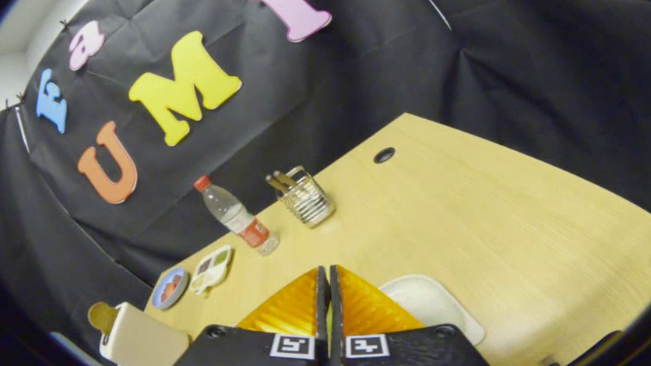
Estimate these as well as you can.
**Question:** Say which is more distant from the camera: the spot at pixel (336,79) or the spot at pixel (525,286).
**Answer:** Checking the spot at pixel (336,79) against the spot at pixel (525,286), the farther from the camera turns out to be the spot at pixel (336,79).

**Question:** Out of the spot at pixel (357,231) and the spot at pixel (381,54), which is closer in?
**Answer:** Checking the spot at pixel (357,231) against the spot at pixel (381,54), the one with less depth is the spot at pixel (357,231).

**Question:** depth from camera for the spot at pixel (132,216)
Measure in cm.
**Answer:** The range from the camera to the spot at pixel (132,216) is 80.2 cm.

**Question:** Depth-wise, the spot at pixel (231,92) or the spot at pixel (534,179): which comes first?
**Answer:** Weighing the spot at pixel (231,92) against the spot at pixel (534,179) for camera distance, the nearer is the spot at pixel (534,179).

